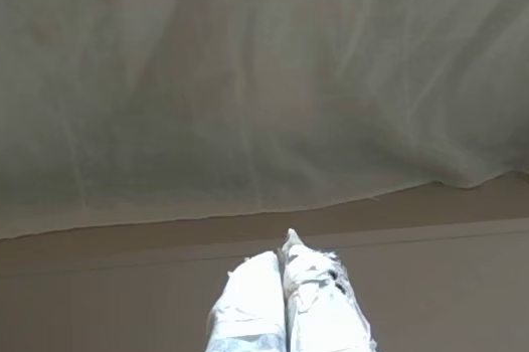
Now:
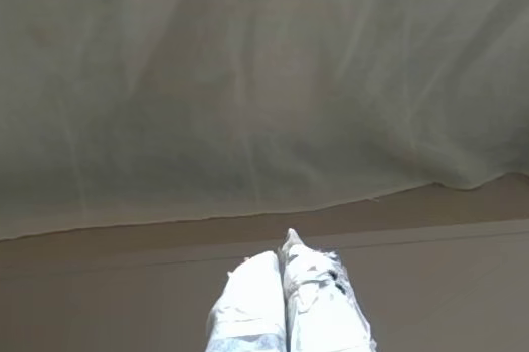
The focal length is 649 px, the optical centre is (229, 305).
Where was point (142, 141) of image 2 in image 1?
[141, 140]
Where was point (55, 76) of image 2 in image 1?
[55, 75]
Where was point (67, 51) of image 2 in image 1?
[67, 50]
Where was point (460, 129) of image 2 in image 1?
[460, 127]
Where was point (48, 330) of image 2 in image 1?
[48, 329]
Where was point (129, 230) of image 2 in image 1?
[128, 229]
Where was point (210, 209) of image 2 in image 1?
[210, 208]
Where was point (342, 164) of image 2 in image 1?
[342, 163]
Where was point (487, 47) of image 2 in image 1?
[487, 46]
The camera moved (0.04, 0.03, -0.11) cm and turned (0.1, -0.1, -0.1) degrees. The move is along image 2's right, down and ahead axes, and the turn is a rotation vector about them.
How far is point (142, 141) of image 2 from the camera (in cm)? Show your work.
In image 1: (141, 140)
Lens distortion: small
Without the rotation = (141, 140) rotated by (-0.1, 0.1, 0.1) degrees = (142, 141)
Disparity in x = 142 - 142 = 0 px, too small to triangulate
Depth: about 54.5 cm
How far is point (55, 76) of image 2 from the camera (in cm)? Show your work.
In image 1: (55, 75)
Lens distortion: small
Without the rotation = (55, 75) rotated by (-0.1, 0.1, 0.1) degrees = (57, 76)
Disparity in x = 57 - 55 = 2 px, too small to triangulate
Depth: about 50.8 cm
